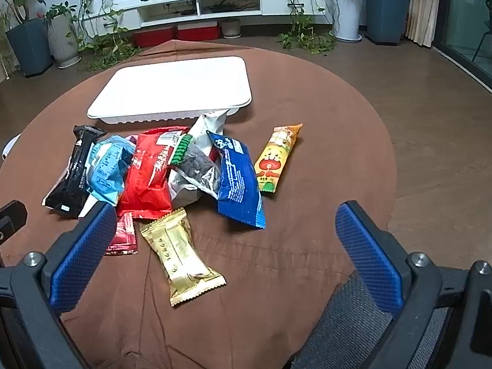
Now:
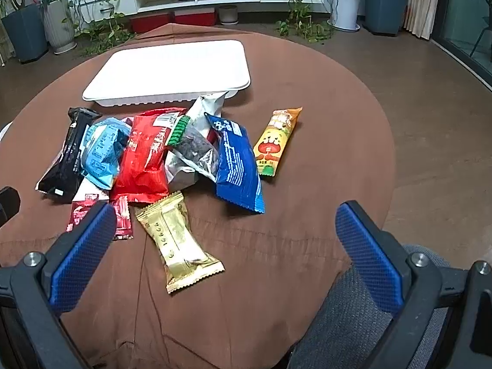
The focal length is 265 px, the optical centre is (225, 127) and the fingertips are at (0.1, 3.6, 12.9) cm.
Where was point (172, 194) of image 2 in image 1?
[175, 210]
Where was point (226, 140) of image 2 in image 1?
[228, 158]
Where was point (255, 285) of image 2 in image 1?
[256, 297]
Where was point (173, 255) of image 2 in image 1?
[177, 270]
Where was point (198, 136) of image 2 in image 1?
[199, 154]
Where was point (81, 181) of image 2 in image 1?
[87, 198]
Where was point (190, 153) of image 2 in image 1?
[192, 171]
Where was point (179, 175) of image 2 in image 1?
[182, 193]
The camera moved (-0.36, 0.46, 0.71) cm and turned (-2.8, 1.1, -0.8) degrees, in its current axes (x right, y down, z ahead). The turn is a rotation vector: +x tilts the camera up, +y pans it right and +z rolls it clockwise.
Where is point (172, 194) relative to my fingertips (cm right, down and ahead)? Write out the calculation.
In image 1: (175, 210)
Lens distortion: small
Without the rotation = (175, 210) rotated by (2.8, -1.1, 0.8) degrees = (169, 196)
Shift in x = 169 - 172 = -3 px, too small to triangulate
Estimated depth ≈ 21.3 cm
Right of the camera ≈ -4.4 cm
Down from the camera ≈ 5.5 cm
Offset = (right, down, depth) - fingertips = (-4.4, 5.5, 21.3) - (0.1, 3.6, 12.9) = (-4.5, 1.9, 8.4) cm
Is that point where the fingertips would close? no
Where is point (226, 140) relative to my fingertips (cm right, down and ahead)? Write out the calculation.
In image 1: (228, 158)
Lens distortion: small
Without the rotation = (228, 158) rotated by (2.8, -1.1, 0.8) degrees = (223, 145)
Shift in y = 145 - 140 = 5 px, too small to triangulate
Estimated depth ≈ 23.1 cm
Right of the camera = (x - centre x) * depth / focal length = (226 - 225) * 23.1 / 265 = 0.1 cm
Down from the camera = (y - centre y) * depth / focal length = (140 - 127) * 23.1 / 265 = 1.1 cm
Offset = (right, down, depth) - fingertips = (0.1, 1.1, 23.1) - (0.1, 3.6, 12.9) = (0.0, -2.5, 10.2) cm
Is that point where the fingertips would close? no
